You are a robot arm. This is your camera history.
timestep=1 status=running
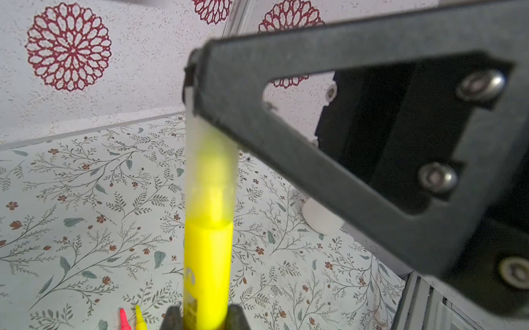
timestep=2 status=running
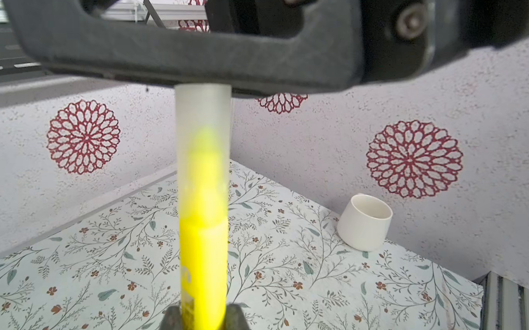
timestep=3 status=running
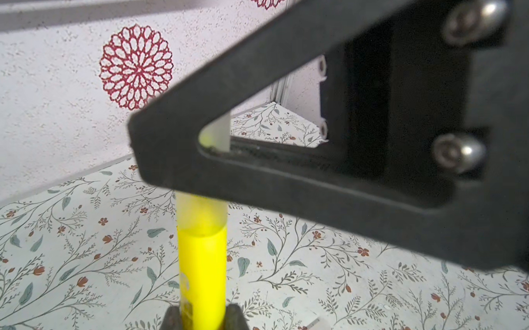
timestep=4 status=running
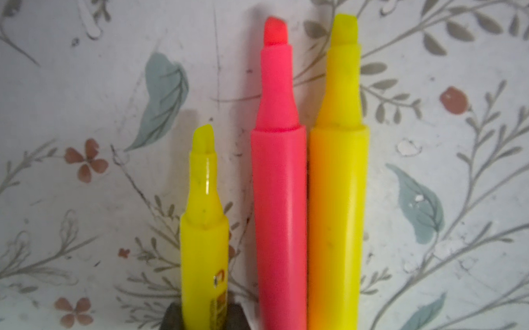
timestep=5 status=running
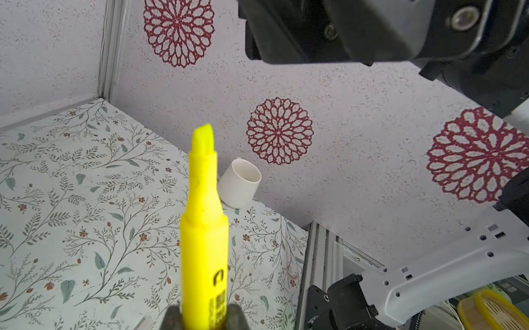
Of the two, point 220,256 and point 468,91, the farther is point 468,91.
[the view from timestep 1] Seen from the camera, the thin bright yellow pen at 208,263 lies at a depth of 7 centimetres.
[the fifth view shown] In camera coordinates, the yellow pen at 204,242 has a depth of 7 centimetres.
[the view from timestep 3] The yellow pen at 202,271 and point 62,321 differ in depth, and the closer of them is the yellow pen at 202,271.
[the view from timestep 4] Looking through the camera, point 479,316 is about 12 centimetres away.
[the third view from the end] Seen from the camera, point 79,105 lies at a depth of 47 centimetres.
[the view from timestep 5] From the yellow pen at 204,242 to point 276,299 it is 51 centimetres.
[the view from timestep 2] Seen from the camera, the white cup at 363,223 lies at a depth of 61 centimetres.
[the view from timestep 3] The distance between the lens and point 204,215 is 7 centimetres.
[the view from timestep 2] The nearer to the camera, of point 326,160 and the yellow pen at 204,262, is the yellow pen at 204,262.
